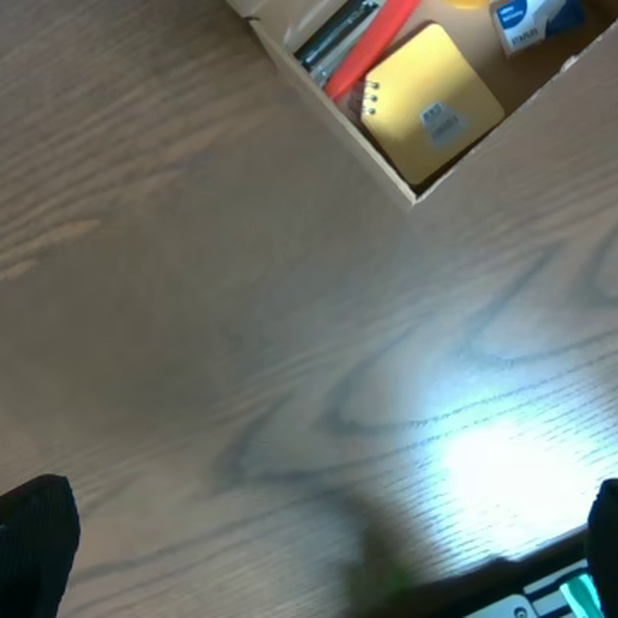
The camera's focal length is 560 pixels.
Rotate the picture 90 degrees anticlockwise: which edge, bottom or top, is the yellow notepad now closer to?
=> top
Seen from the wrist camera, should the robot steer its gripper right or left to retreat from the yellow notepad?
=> left
